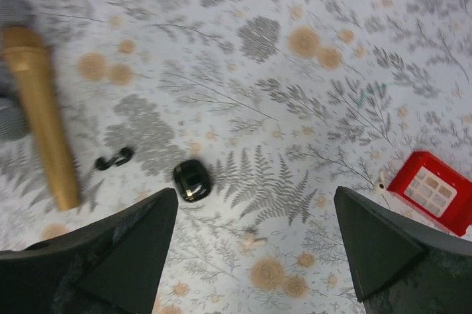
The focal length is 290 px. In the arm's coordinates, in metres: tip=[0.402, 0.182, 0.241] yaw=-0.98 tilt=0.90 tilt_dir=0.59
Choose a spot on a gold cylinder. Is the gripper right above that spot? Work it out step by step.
Gold cylinder: pixel (26, 57)
Going straight down, the gripper lands at: (258, 177)
Offset right in the picture ≈ -0.282 m
Offset up in the picture ≈ 0.149 m
Picture right, in the arm's axes = (cos(yaw), sin(yaw)) = (cos(-0.98), sin(-0.98)) = (0.557, -0.830)
Picture up, in the arm's axes = (-sin(yaw), cos(yaw)) = (0.830, 0.557)
Move = offset right * picture right + offset up * picture up = -0.282 * (0.557, -0.830) + 0.149 * (0.830, 0.557) = (-0.033, 0.317) m
New position = tip + move = (0.402, 0.182) + (-0.033, 0.317) = (0.369, 0.499) m
Distance to move = sqrt((-0.033)^2 + 0.317^2) = 0.319 m
Lined up (within 0.02 m)? 0.319 >= 0.02, so no
